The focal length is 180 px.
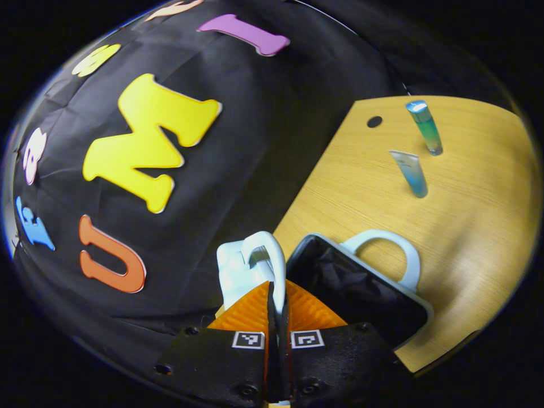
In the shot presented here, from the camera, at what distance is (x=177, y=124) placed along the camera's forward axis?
14.47 inches

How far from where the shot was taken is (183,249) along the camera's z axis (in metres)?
0.47

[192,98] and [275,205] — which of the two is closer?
[192,98]

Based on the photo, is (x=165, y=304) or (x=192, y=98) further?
(x=165, y=304)

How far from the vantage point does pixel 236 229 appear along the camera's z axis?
1.667 ft

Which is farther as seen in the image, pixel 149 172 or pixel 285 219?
pixel 285 219

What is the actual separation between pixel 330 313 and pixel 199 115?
1.603 ft

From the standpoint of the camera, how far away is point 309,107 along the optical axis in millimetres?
445

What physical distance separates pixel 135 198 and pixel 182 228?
17.1 centimetres

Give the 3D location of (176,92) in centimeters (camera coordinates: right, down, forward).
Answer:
(-25.2, -32.8, 33.0)

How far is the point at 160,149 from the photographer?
37.5 centimetres

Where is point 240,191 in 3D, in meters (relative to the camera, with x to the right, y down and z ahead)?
(-0.085, -0.039, 0.475)

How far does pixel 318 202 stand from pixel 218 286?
1.523 feet

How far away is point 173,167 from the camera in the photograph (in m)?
0.40

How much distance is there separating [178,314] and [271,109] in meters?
0.90

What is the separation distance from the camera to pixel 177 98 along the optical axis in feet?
1.11

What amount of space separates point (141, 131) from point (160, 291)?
0.59 m

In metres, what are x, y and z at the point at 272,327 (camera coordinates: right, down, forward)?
(-0.001, 0.069, 0.069)

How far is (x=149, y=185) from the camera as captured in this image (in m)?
0.39

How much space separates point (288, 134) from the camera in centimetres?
45.8

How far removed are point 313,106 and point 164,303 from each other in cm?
92.9
